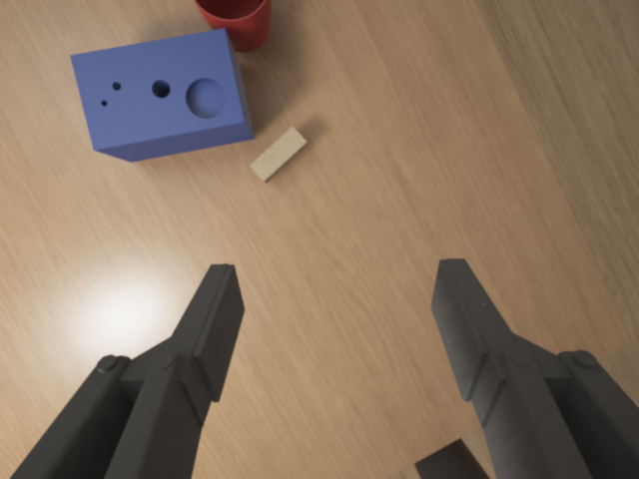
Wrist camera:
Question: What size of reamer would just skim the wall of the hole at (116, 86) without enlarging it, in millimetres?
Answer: 8 millimeters

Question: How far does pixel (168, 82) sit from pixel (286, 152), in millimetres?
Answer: 130 millimeters

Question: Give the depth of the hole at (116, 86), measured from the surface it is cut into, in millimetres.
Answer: 7 millimeters

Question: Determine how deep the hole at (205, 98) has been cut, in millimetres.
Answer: 9 millimeters

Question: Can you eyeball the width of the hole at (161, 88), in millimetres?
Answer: 17 millimeters

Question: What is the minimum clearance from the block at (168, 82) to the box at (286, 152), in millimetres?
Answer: 24 millimeters

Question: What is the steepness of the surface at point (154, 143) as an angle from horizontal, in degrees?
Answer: 88°

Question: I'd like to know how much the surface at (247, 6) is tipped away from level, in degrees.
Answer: 0°

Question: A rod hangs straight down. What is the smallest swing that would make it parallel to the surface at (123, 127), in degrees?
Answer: 90°

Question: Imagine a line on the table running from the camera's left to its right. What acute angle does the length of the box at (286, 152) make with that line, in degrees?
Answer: 42°

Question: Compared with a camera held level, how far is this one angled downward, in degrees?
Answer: 85°

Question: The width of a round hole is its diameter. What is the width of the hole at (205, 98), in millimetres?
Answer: 38 millimeters

